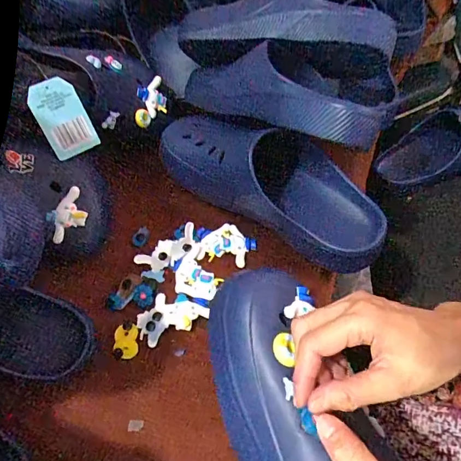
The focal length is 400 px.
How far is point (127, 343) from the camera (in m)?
0.421
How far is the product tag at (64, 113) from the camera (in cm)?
43.8
